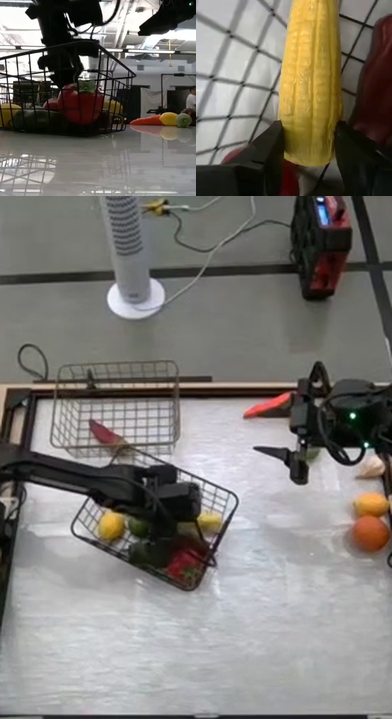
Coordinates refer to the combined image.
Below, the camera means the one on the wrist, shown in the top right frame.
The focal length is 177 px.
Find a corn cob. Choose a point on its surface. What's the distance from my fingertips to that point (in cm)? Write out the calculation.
Where the fingertips would meet: at (309, 130), depth ≈ 11.0 cm
Corn cob: at (311, 82), depth ≈ 9.4 cm
Forward = object depth - fingertip depth = 9.4 - 11.0 = -1.6 cm
Right of the fingertips ≈ 0.0 cm
Down from the fingertips ≈ -2.8 cm
Straight-line distance = sqrt(forward^2 + right^2 + down^2) = sqrt((-1.6)^2 + 0.0^2 + (-2.8)^2) = 3.2 cm
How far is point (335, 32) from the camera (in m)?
0.098
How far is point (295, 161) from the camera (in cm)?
9.9
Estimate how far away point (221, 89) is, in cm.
16.7
